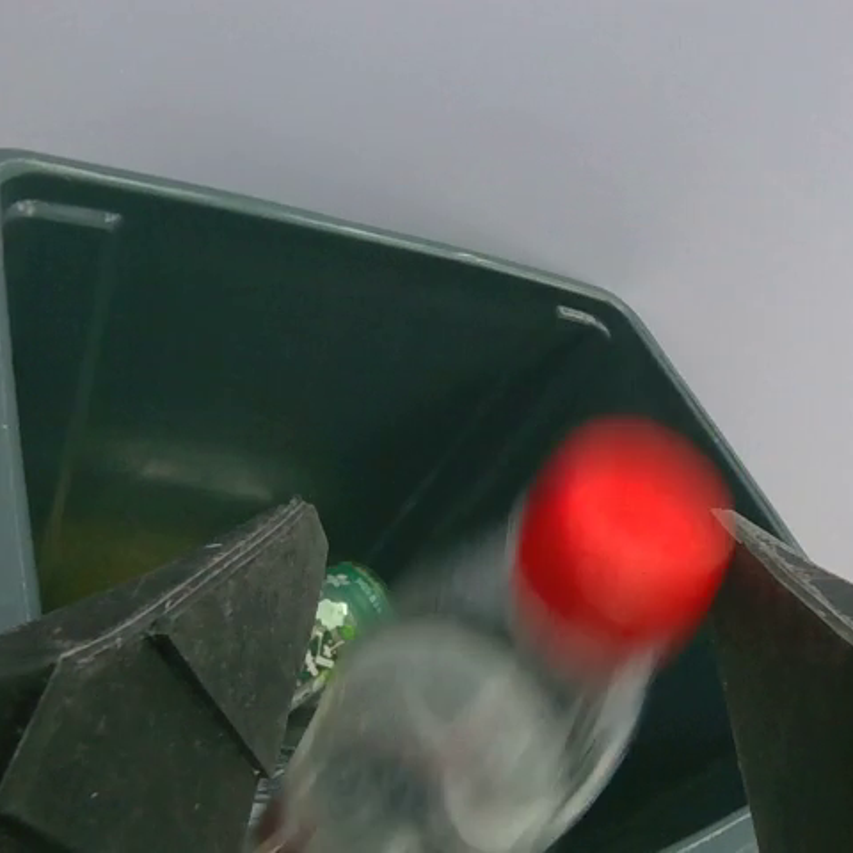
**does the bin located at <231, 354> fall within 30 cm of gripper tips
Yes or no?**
Yes

